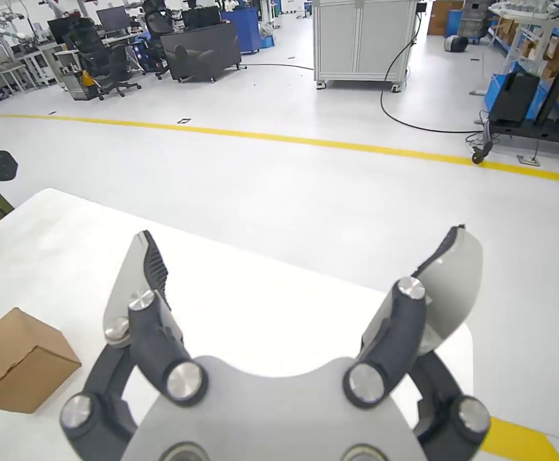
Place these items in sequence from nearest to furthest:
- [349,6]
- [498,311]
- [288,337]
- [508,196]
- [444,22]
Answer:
[288,337] → [498,311] → [508,196] → [349,6] → [444,22]

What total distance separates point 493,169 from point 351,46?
1.699 metres

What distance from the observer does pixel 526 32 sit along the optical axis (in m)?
1.655

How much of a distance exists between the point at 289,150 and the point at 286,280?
5.055 feet

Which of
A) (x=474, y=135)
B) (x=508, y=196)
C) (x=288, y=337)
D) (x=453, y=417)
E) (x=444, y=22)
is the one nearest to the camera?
(x=453, y=417)

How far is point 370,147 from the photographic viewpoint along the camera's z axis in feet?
5.538

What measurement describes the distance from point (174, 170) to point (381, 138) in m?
1.568

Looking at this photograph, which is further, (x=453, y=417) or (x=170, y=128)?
(x=170, y=128)

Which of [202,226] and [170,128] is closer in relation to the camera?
[202,226]

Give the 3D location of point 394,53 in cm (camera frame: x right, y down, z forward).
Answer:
(106.6, -164.6, 203.1)

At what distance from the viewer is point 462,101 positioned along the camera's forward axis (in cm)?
209.4

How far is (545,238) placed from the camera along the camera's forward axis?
40.33 inches

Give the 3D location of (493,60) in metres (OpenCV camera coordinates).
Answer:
(3.099, -2.444, 2.957)

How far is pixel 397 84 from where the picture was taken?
228.4cm

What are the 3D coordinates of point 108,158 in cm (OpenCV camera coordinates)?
(-143.0, -59.9, 195.4)

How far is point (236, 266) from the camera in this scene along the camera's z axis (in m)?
0.405

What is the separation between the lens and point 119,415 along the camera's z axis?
0.229 ft

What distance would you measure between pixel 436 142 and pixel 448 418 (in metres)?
2.068

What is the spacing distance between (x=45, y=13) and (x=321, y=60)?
15.971 ft

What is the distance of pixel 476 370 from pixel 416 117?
1942 millimetres

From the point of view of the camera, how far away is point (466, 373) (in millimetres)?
263

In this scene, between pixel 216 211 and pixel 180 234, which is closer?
pixel 180 234

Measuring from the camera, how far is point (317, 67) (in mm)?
2346
